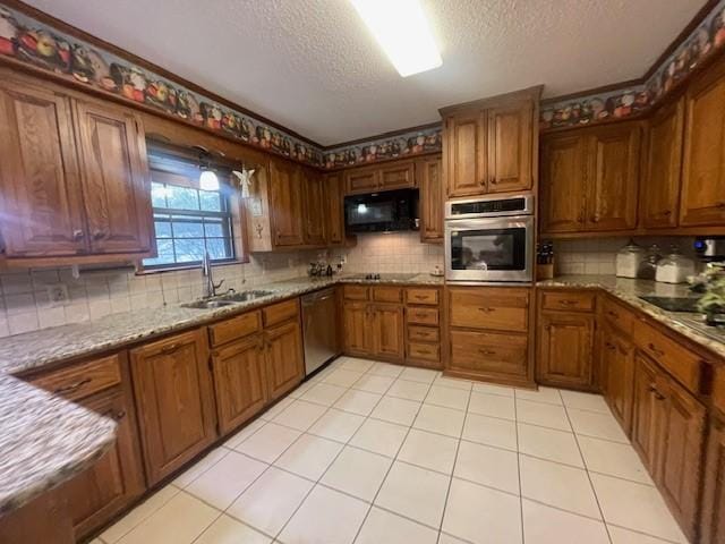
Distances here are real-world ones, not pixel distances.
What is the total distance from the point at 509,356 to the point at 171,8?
3.23 metres

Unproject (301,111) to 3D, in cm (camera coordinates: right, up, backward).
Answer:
(-54, 142, -267)

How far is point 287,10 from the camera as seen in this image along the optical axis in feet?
4.99

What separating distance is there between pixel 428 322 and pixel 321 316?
3.56 ft

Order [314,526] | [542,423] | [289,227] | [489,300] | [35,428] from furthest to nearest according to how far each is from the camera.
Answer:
1. [289,227]
2. [489,300]
3. [542,423]
4. [314,526]
5. [35,428]

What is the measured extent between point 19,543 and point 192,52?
2247mm

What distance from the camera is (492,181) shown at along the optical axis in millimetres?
2553

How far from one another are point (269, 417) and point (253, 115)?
2565 millimetres

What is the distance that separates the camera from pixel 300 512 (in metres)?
1.50

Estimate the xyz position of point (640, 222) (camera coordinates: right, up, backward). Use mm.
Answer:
(2251, 399, -2438)

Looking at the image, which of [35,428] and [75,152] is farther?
[75,152]

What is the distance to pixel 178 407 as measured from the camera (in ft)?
5.75

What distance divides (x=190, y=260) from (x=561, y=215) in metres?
3.24

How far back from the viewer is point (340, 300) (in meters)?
3.37

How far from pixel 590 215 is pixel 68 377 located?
11.8 feet

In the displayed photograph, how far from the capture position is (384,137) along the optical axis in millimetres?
3375

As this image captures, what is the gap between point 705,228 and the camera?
66.6 inches

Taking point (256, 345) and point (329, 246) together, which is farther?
point (329, 246)

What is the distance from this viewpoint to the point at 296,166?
324 cm

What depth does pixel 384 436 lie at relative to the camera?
6.70 feet

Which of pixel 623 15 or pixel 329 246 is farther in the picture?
pixel 329 246

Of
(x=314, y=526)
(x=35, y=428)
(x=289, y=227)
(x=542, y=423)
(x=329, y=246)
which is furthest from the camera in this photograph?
(x=329, y=246)

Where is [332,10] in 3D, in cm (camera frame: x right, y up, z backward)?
(-15, 133, -153)
